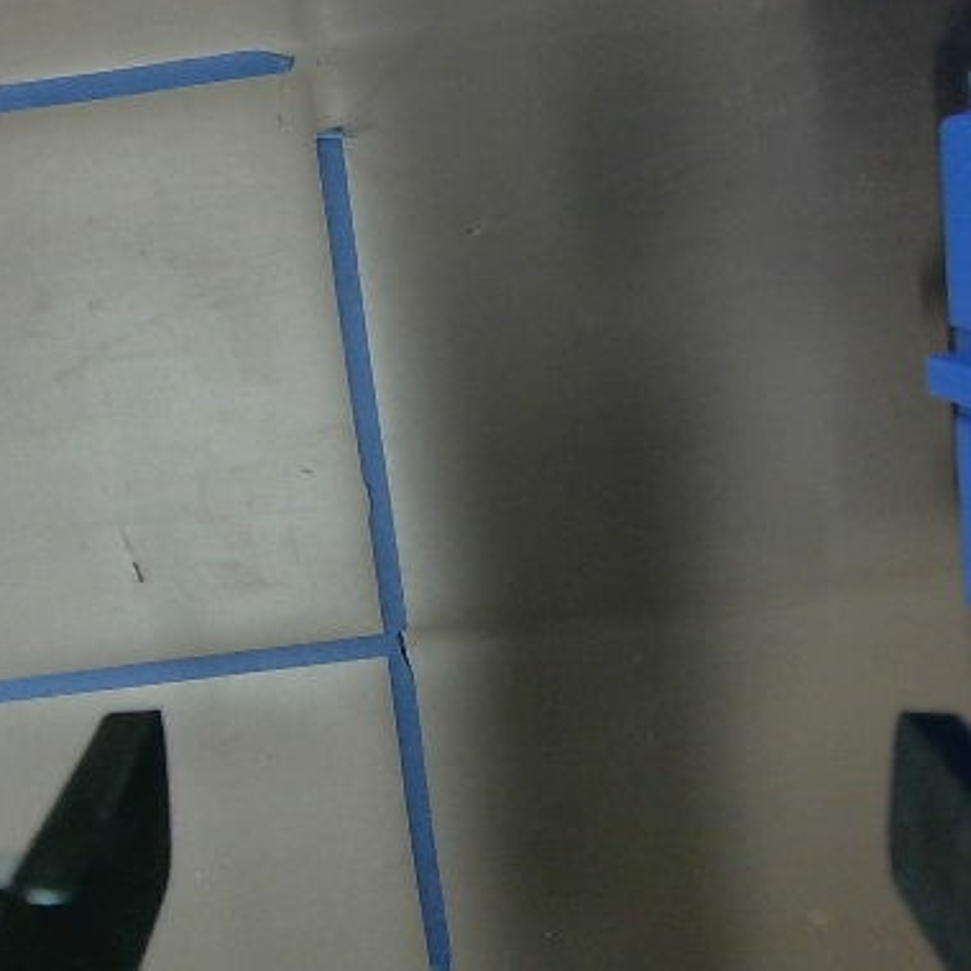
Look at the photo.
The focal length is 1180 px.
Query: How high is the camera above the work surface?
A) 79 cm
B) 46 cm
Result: B
